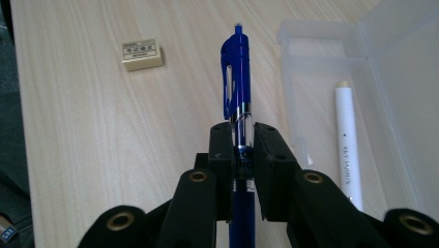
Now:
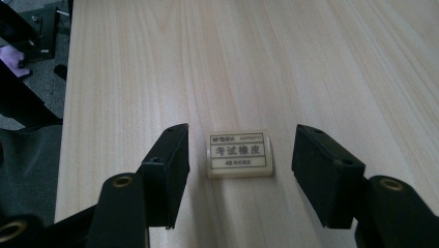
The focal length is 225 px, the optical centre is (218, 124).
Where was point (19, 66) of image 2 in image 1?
out of view
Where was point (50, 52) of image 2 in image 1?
out of view
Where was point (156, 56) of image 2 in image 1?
[83, 10]
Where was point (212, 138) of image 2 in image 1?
[123, 45]
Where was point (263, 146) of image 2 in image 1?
[154, 45]
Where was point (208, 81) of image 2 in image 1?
[121, 21]
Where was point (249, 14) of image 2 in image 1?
out of view
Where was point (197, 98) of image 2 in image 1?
[114, 31]
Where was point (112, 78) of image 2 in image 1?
[51, 25]
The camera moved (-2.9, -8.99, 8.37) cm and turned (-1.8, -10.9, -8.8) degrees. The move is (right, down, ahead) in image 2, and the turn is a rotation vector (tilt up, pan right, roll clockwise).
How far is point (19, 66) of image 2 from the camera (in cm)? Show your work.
Match in image 1: out of view, so can't triangulate
Depth by eye ≈ 94.8 cm
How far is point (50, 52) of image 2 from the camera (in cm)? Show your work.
Match in image 1: out of view, so can't triangulate
Depth by eye ≈ 96.2 cm
